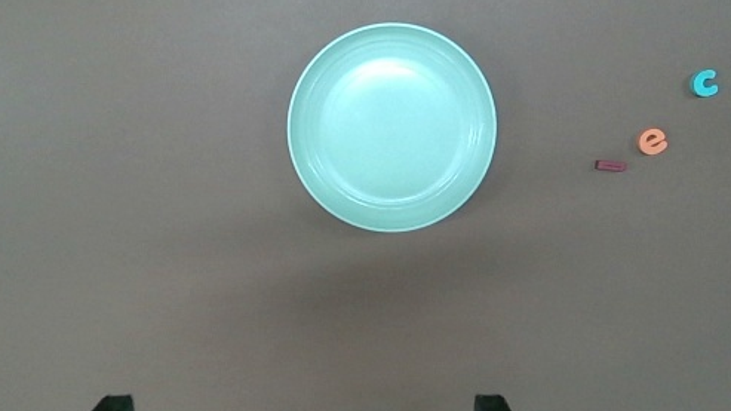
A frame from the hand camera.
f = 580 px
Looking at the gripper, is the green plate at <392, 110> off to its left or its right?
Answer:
right
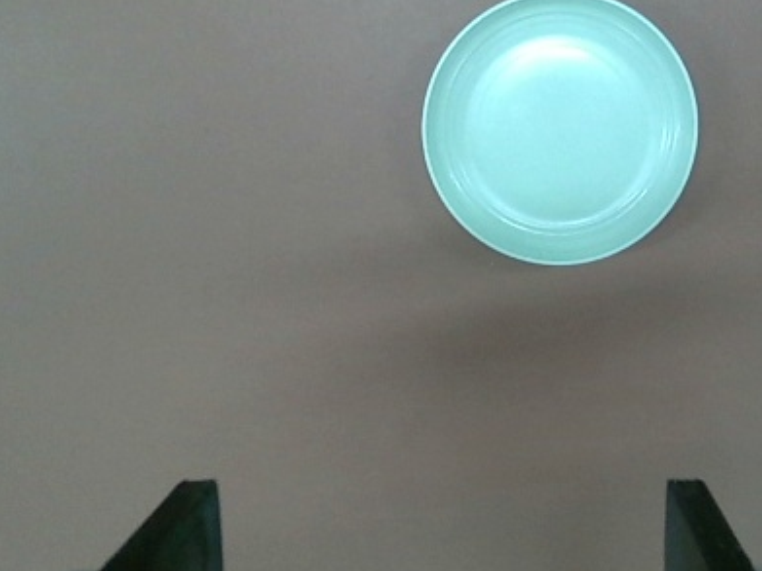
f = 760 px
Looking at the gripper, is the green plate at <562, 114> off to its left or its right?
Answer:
right
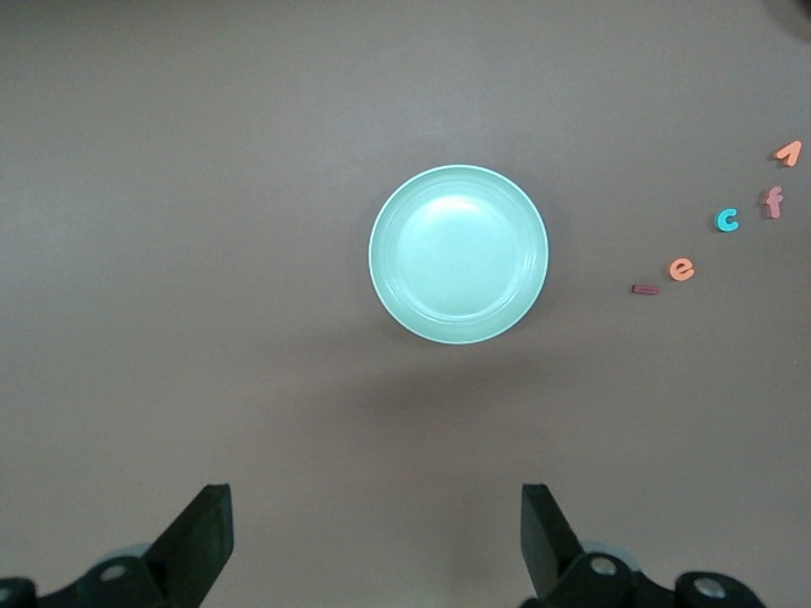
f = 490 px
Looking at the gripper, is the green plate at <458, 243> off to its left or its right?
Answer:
right
